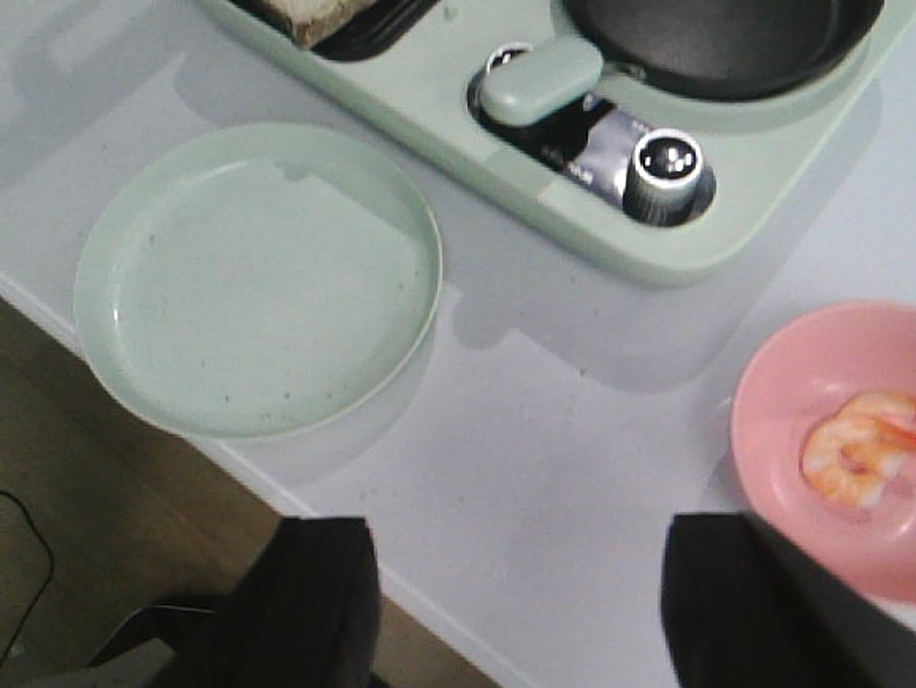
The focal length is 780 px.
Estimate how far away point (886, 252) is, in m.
0.427
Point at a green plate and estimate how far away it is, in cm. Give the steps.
Pixel: (259, 286)
Edges: (76, 281), (439, 281)
Span in pixels = 439 - 76 = 363 px
Actual span: about 18.4 cm
Distance from the camera = focal length * actual span / span in pixels = 780 * 18.4 / 363 = 39.5 cm
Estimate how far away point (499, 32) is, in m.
0.409
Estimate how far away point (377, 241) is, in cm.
42.5
